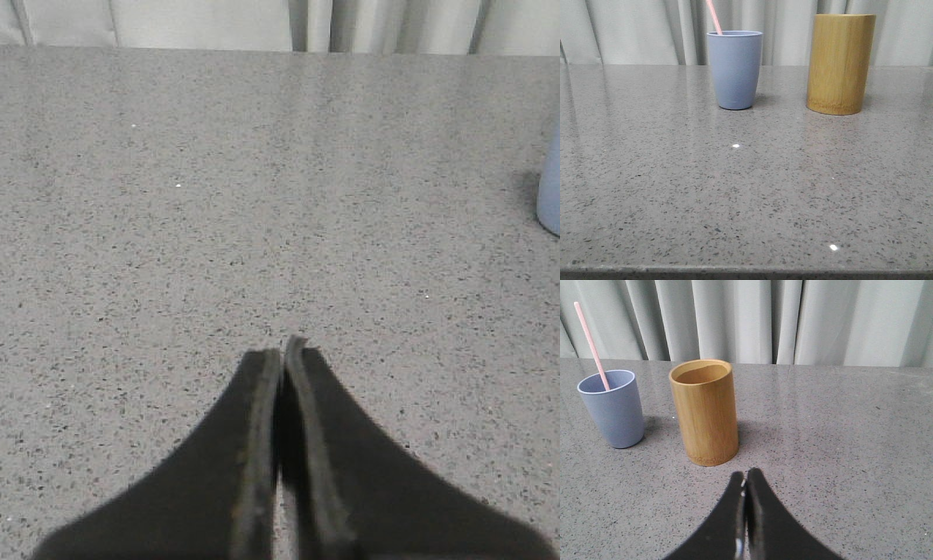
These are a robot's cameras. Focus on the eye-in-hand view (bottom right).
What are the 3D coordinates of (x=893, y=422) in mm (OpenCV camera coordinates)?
(241, 14, 468)

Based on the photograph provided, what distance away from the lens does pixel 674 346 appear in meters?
0.75

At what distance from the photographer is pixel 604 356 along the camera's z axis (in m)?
0.80

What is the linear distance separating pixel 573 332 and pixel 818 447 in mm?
730

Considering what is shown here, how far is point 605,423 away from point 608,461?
57 millimetres

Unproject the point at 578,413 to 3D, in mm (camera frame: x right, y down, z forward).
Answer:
(-315, 0, 550)

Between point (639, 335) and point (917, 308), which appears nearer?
point (917, 308)

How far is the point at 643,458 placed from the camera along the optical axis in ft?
1.39

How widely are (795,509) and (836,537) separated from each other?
0.170 ft

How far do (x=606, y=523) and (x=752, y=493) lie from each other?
30.4 cm

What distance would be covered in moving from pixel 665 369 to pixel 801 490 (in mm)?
487

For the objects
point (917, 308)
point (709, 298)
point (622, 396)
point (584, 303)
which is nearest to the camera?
point (622, 396)

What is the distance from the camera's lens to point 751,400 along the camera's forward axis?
55.6 centimetres

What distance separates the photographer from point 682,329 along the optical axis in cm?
73.7

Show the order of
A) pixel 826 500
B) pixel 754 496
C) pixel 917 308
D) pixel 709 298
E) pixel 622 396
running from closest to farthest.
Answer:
pixel 754 496, pixel 826 500, pixel 622 396, pixel 917 308, pixel 709 298

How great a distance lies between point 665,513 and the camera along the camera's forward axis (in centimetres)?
33.8

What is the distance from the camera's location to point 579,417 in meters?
0.54

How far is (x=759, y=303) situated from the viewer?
638mm

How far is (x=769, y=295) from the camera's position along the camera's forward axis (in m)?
0.64

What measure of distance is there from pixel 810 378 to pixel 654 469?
0.38m

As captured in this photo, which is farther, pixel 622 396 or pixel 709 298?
pixel 709 298

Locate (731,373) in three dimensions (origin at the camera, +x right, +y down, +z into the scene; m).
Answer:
(-0.017, -0.051, 0.363)
